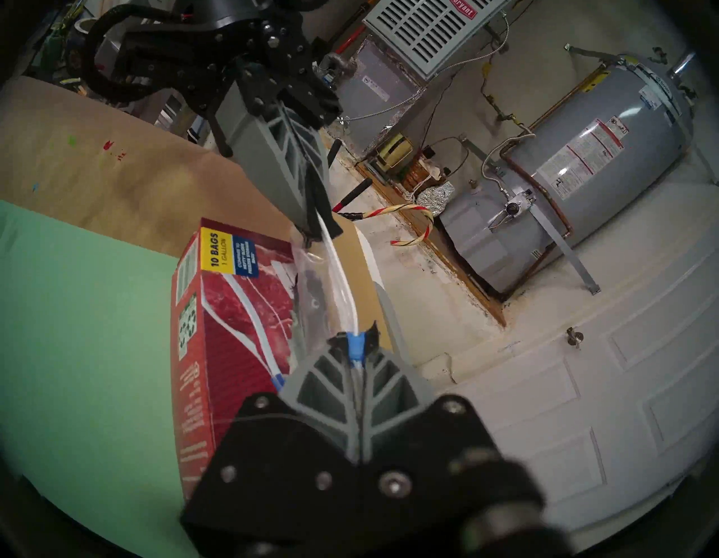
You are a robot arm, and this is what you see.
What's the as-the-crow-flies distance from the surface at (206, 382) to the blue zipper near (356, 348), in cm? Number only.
6.7

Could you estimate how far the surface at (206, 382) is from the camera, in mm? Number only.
112

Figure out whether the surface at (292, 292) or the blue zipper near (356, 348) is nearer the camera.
blue zipper near (356, 348)

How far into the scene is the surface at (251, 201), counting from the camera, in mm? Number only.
285

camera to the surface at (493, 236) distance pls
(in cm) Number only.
125.6

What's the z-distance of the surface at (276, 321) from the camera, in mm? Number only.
149

